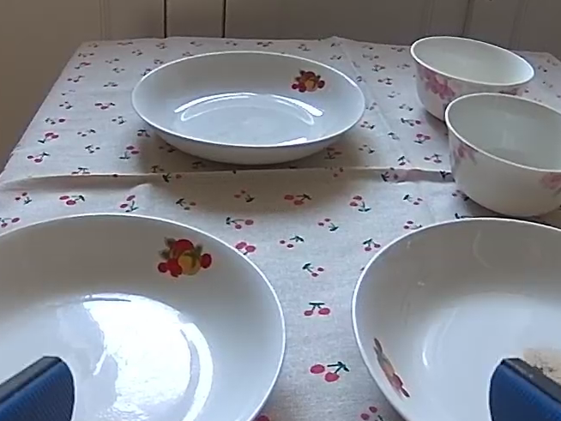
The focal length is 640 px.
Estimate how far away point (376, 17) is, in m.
0.921
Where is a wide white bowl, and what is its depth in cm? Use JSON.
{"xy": [226, 106], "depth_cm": 53.0}
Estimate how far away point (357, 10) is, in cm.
91.4
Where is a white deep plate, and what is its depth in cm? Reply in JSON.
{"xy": [172, 362], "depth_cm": 29.1}
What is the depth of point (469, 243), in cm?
34.3
